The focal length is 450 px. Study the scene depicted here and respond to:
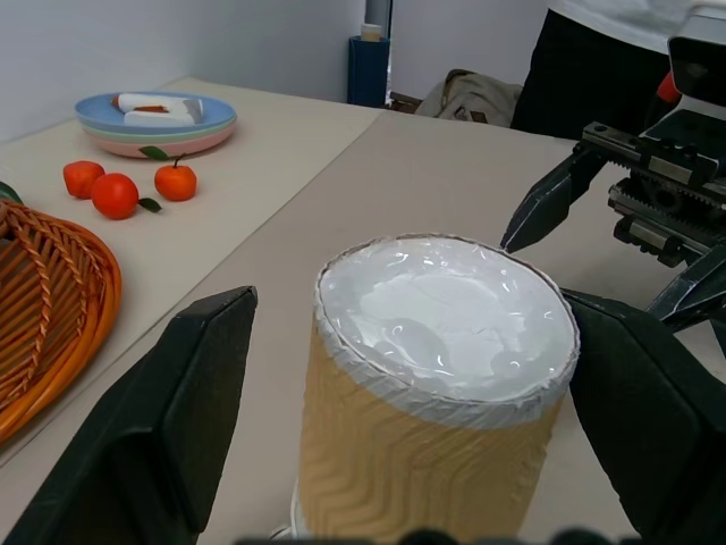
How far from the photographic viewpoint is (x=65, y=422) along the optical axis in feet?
0.786

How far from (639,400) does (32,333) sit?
0.282m

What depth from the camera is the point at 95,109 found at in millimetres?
557

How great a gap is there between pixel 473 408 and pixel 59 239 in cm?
32.6

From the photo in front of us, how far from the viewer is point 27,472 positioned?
21.8 centimetres

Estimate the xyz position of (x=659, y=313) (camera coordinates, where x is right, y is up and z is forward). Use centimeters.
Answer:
(9.9, -1.4, 14.8)

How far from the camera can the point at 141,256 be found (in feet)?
1.199

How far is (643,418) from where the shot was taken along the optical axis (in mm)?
69

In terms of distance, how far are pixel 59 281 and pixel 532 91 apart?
0.862 meters

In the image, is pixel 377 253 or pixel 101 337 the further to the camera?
pixel 101 337

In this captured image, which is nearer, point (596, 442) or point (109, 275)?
point (596, 442)

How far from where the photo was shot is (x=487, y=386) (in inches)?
2.96

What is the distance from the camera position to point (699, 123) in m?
0.197

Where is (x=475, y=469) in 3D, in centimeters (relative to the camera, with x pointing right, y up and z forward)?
(2.0, -3.5, 8.1)

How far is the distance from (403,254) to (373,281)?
0.012 metres

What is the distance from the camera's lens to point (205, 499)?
0.071 m

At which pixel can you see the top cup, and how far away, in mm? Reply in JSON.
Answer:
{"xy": [437, 387], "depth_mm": 74}

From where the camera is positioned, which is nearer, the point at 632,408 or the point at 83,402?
the point at 632,408
